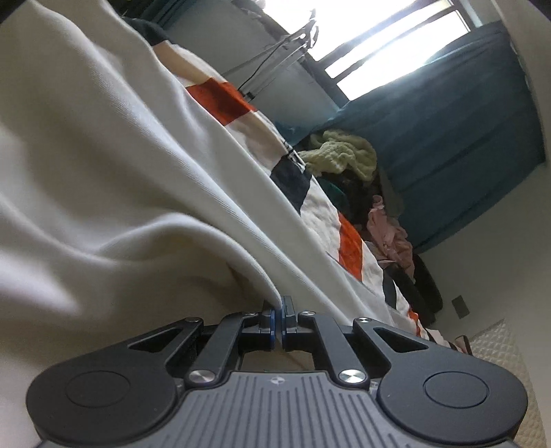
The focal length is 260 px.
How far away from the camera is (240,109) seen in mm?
433

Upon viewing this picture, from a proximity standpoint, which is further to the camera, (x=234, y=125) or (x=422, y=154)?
(x=422, y=154)

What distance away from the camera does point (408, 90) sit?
1274mm

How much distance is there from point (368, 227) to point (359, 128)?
642 millimetres

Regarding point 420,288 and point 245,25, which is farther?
point 420,288

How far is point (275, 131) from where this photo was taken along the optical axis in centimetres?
51.7

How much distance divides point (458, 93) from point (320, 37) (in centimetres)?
102.9

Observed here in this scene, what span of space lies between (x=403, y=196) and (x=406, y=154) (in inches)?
13.35

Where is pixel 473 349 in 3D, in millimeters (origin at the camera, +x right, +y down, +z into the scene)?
(1192, 661, 1127)

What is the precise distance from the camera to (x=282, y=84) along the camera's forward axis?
1.378 meters

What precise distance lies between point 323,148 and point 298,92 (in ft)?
1.567

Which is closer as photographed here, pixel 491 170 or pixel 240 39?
pixel 240 39

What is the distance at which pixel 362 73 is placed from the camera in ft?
4.658

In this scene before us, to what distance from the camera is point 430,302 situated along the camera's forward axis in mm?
1623

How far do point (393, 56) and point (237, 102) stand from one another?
1.604m

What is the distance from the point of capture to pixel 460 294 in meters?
1.534

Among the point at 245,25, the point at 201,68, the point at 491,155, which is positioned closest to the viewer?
the point at 201,68

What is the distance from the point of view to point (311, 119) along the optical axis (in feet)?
4.918

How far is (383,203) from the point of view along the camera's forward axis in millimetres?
1457

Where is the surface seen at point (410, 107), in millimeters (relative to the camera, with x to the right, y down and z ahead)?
(857, -868, 1347)

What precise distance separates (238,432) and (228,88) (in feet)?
1.712

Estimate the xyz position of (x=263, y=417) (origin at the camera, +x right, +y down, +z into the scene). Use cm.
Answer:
(-0.3, 3.8, 4.7)

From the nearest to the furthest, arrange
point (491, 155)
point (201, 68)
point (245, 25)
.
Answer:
point (201, 68) → point (245, 25) → point (491, 155)
